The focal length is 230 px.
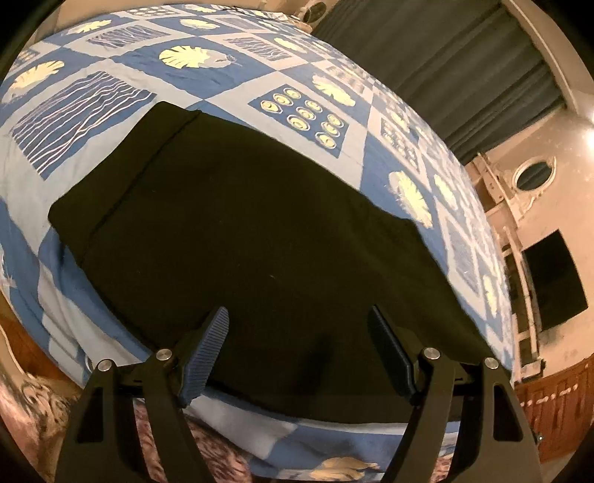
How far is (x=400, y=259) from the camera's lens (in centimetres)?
22.6

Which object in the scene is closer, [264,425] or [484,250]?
[264,425]

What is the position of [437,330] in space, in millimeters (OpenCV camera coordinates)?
(157, 92, 208)

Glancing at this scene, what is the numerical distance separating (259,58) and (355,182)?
14.74 inches

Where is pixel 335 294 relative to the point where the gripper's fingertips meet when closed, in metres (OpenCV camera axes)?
(0.027, -0.002, 0.027)

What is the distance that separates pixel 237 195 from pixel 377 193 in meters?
0.221

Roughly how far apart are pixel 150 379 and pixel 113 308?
73 millimetres

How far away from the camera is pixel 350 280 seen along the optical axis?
0.168 m

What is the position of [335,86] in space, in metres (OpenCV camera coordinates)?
(0.099, -0.425, 0.483)

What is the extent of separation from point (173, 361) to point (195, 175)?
4.79 inches

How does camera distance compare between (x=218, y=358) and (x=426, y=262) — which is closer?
(x=218, y=358)

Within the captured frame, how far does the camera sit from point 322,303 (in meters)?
0.151

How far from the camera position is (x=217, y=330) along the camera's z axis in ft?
0.316

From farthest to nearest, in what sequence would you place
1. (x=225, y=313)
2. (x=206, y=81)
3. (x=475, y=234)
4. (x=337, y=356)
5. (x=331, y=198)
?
(x=475, y=234), (x=206, y=81), (x=331, y=198), (x=337, y=356), (x=225, y=313)

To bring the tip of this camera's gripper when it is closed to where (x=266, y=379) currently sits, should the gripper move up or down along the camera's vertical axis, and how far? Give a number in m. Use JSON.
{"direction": "down", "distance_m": 0.046}

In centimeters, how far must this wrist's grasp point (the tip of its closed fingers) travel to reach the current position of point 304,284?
2.3

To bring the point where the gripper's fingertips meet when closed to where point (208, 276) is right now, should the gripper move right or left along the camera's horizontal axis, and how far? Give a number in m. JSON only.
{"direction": "left", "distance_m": 0.052}

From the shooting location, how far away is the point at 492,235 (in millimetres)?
885

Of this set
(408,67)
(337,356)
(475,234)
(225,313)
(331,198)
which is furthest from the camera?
(408,67)

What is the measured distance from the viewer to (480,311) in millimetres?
383

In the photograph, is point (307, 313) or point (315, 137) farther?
point (315, 137)

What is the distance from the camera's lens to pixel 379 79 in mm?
2050

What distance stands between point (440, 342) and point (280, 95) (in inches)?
16.35

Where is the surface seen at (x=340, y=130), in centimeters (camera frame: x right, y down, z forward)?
(7.3, -20.2, 34.6)

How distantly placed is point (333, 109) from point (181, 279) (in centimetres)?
42.0

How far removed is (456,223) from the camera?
498mm

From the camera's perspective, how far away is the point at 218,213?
14.1 cm
